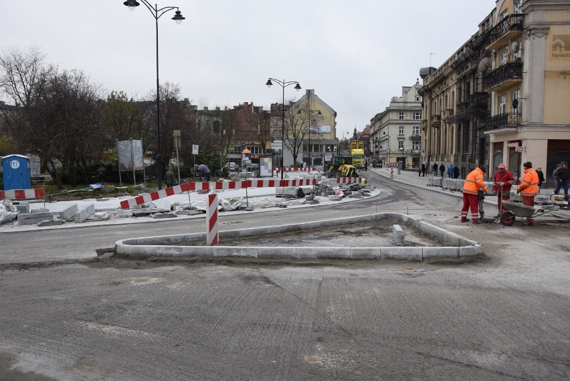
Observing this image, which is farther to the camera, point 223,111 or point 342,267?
point 223,111

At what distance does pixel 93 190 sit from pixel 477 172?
1820 cm

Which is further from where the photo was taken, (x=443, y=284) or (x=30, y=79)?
(x=30, y=79)

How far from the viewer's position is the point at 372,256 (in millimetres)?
8055

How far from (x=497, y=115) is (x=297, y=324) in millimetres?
32462

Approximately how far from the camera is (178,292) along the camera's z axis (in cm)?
616

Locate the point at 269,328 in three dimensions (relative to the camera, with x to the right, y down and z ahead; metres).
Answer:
(-0.16, 1.45, 4.83)

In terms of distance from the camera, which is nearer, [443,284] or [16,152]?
[443,284]

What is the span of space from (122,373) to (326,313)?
232 centimetres

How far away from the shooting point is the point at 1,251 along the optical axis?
958cm

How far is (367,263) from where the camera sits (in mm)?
7789

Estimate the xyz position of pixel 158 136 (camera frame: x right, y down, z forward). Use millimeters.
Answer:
(-6336, -2692, 23062)

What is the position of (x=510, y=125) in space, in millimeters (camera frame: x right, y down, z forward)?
(15063, -4320, 30875)

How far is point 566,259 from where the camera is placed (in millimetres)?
8281

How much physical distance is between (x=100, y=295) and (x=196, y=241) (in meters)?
3.74

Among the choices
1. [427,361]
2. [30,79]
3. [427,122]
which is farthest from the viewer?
[427,122]

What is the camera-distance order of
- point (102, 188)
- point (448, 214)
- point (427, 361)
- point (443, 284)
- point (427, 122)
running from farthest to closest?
1. point (427, 122)
2. point (102, 188)
3. point (448, 214)
4. point (443, 284)
5. point (427, 361)

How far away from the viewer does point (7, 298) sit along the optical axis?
5930 millimetres

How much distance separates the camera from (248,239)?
1019 cm

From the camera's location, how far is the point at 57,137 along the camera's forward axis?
25.0 meters

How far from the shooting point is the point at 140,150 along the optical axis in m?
28.1

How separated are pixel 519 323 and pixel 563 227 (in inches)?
351

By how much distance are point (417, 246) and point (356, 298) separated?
362cm
